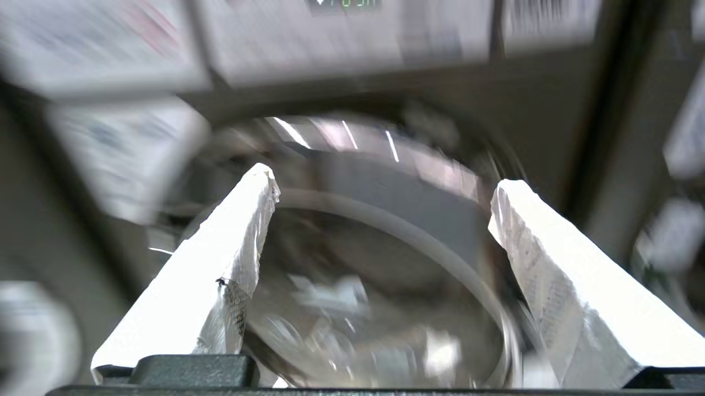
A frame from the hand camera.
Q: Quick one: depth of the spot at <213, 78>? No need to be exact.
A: 35 centimetres
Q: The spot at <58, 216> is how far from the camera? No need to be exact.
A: 42 centimetres
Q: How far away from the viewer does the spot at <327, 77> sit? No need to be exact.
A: 37 centimetres
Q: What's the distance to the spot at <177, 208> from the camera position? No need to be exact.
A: 44 centimetres
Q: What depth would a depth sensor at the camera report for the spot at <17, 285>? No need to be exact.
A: 47 centimetres
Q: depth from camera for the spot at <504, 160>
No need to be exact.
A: 46 centimetres
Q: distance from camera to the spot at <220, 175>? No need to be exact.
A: 42 centimetres
